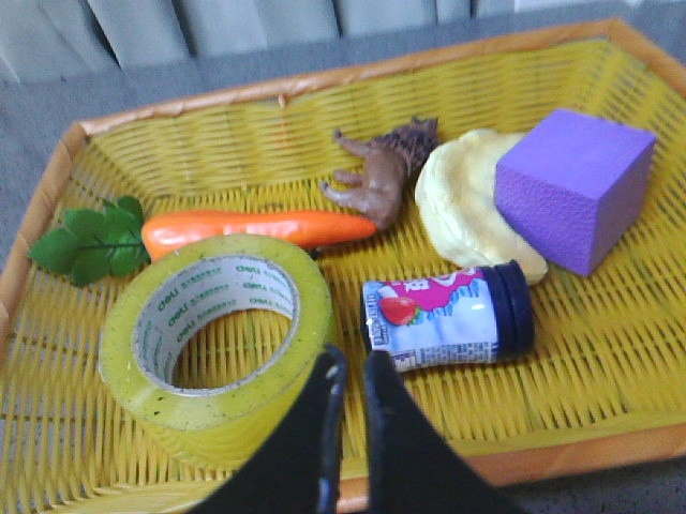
I'm curious how wide the small bottle is. Measure in m.
I'd estimate 0.042 m.
Tell me the width of the purple block in the real world. Measure in m.
It measures about 0.080 m.
What would the small bottle measure tip to tip, in m?
around 0.077 m
From the camera's point of view, is the yellow basket or the tape farther away?
I think the tape.
Estimate, in the real 3D scene, the distance from the small bottle seen at x=470, y=315 to the tape seen at x=215, y=277. Measure in m.
It comes to 0.140 m.
